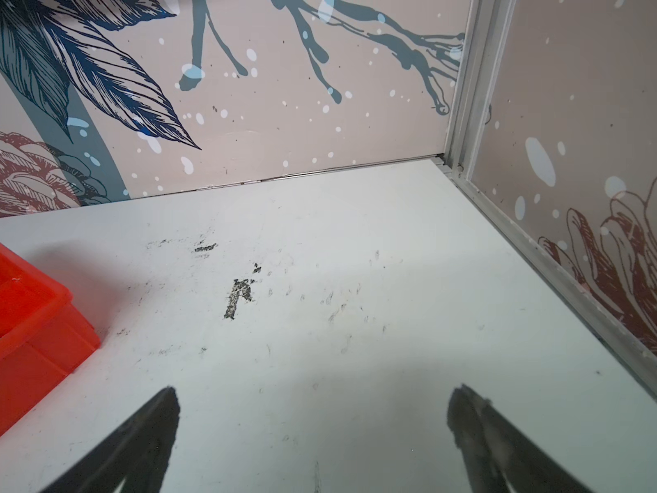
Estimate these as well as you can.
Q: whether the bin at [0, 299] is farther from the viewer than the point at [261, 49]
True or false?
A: False
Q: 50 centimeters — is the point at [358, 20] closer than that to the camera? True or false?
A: True
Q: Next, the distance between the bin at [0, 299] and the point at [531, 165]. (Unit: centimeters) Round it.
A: roughly 62 centimeters
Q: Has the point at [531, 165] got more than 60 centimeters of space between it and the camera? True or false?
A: False
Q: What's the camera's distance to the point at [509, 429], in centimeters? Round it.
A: The camera is 7 centimeters from the point at [509, 429].
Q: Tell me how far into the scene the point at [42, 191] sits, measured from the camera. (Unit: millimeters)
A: Looks like 440 millimeters.
